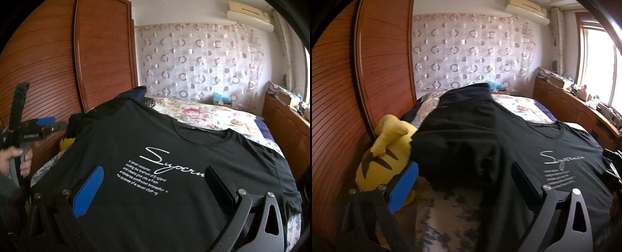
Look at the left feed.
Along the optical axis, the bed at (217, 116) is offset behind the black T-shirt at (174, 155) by 74.4 cm.
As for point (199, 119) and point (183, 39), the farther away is point (183, 39).
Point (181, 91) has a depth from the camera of 198.7 cm.
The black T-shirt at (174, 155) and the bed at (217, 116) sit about 94.3 cm from each other.
